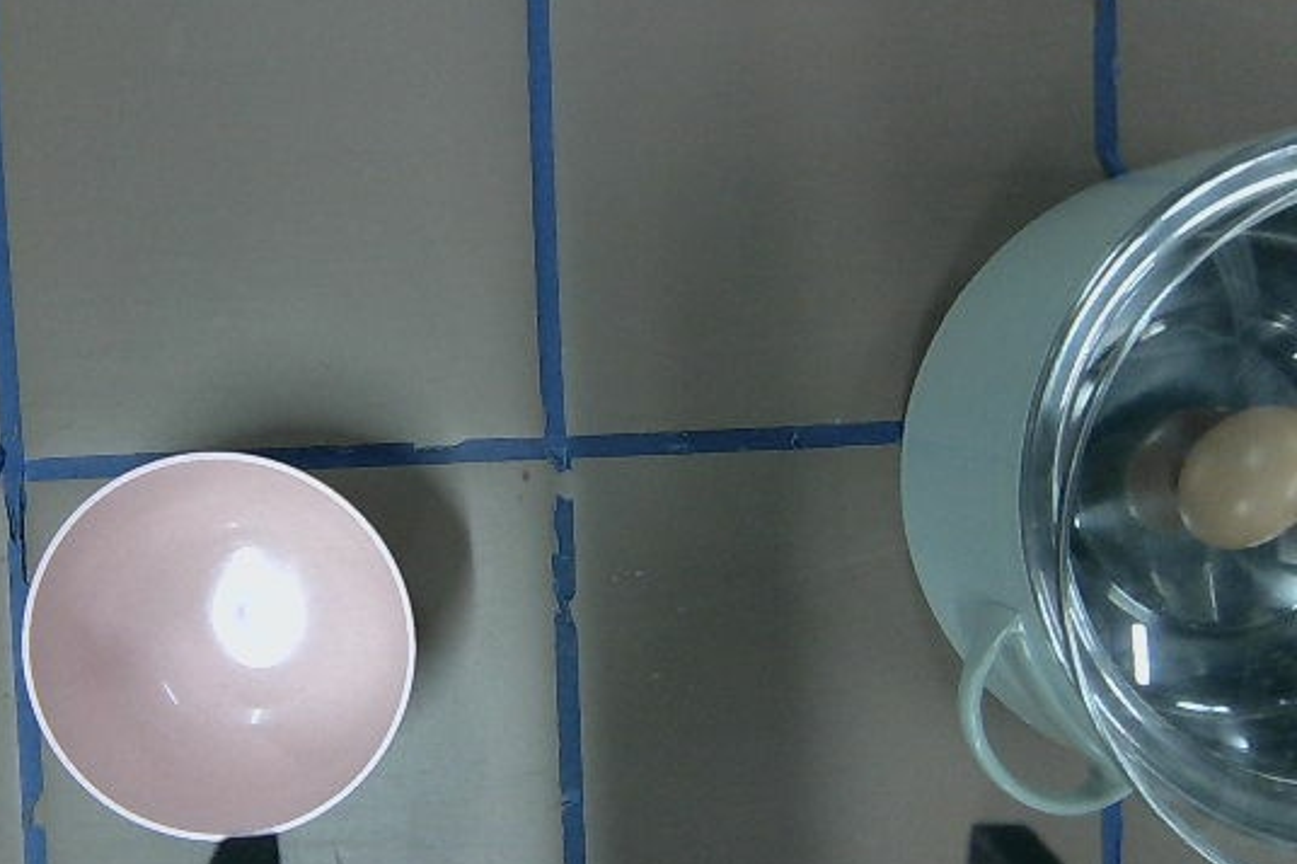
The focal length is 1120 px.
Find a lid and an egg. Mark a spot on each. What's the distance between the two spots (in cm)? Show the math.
Lid: at (1160, 453), depth: about 42.7 cm
Egg: at (1240, 465), depth: about 38.4 cm
Gap in the image plane: about 0.6 cm
Depth gap = 42.7 - 38.4 = 4.3 cm
Straight-line distance = sqrt(gap in the image plane^2 + depth gap^2) = sqrt(0.6^2 + 4.3^2) = 4.3 cm
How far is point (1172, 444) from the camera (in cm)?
42.3
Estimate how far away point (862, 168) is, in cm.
48.2
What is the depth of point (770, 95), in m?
0.481
